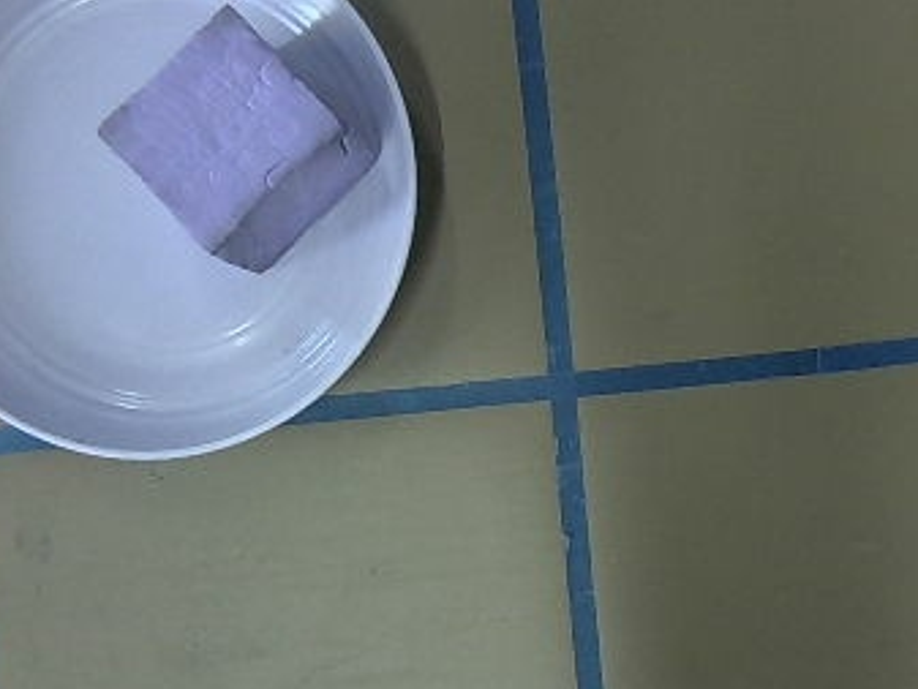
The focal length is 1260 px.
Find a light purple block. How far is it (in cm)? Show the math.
Position in the image: (241, 151)
Edges: (161, 71), (312, 222)
Apparent span = sqrt((312 - 161)**2 + (222 - 71)**2) = 214 px
True span ~ 7.0 cm
Depth = focal length * true span / apparent span = 1260 * 7.0 / 214 = 41.2 cm
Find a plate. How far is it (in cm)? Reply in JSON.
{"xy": [47, 281], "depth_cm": 47.4}
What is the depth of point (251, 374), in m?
0.472
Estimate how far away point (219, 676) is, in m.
0.484
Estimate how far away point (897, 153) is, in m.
0.472
